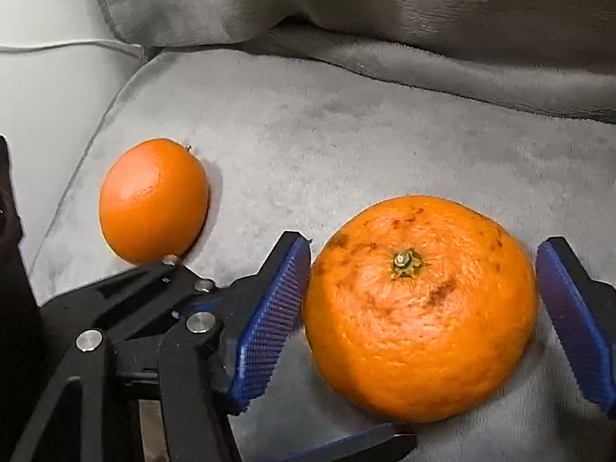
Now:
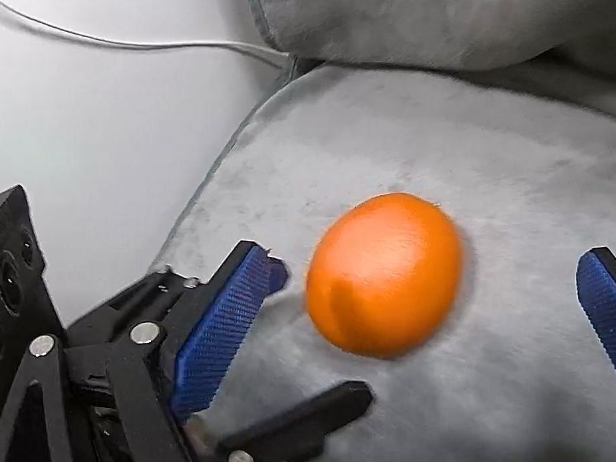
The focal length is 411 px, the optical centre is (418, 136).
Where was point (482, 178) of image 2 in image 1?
[236, 127]
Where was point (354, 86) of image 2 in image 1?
[180, 65]
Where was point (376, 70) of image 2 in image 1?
[196, 50]
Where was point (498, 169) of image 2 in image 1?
[246, 119]
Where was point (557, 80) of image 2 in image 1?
[300, 40]
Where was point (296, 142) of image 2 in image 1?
[141, 116]
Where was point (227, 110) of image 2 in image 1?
[96, 96]
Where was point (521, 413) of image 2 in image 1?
hidden
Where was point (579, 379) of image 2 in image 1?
hidden
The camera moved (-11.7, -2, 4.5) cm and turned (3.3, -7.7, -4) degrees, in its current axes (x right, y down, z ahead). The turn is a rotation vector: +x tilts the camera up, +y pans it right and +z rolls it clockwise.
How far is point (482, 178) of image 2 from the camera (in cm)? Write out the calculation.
Match in image 1: (236, 127)
Lens distortion: too large to triangulate
Estimated depth ≈ 21.4 cm
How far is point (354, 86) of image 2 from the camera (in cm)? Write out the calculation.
Match in image 1: (180, 65)
Lens distortion: too large to triangulate
Estimated depth ≈ 30.8 cm
